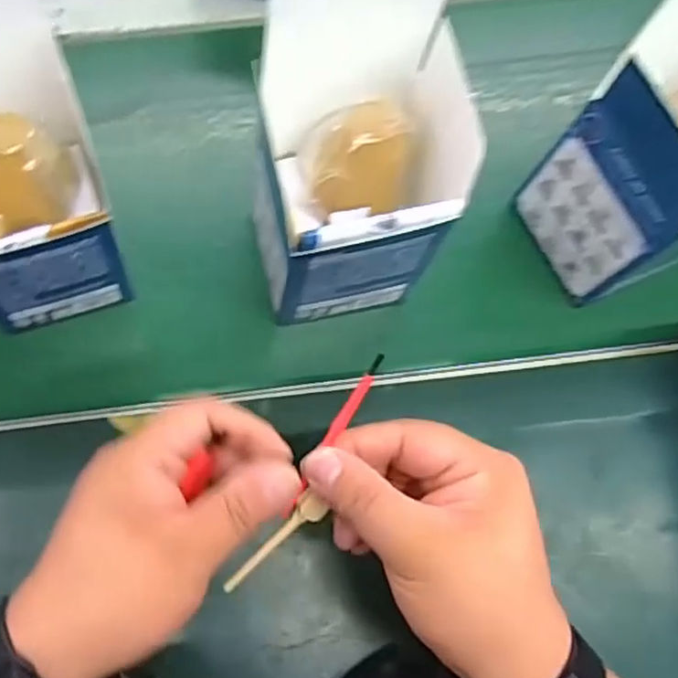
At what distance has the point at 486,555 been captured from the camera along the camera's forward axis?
25.4 centimetres

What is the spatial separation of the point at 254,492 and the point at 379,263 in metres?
0.15

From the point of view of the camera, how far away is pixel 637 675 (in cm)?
35.8

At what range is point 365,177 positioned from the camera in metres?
0.34

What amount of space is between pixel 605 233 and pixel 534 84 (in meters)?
0.14

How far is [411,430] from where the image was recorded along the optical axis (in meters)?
0.28

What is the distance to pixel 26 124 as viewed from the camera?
302mm

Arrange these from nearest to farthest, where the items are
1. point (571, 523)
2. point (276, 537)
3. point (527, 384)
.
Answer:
point (276, 537) < point (571, 523) < point (527, 384)

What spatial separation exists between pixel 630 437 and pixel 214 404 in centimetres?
24.9

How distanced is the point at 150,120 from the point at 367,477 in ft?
0.91

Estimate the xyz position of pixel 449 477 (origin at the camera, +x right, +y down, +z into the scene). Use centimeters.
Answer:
(4.4, 6.1, 27.4)

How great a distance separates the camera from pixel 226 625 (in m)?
0.32

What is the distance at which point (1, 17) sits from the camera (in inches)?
10.78

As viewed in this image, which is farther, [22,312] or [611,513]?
[611,513]

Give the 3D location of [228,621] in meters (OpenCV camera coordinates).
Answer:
(-0.061, 0.156, 0.322)

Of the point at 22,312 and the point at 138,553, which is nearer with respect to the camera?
the point at 138,553

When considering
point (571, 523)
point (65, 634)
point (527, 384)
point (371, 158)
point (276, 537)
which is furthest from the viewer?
point (527, 384)

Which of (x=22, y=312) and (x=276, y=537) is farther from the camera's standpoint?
(x=22, y=312)

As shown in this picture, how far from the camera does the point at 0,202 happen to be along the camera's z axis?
1.019ft

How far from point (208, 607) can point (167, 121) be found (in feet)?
0.99

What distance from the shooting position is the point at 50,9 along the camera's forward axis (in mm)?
437

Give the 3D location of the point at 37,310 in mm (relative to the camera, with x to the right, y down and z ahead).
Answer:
(-174, -16, 344)

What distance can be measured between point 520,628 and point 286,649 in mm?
140
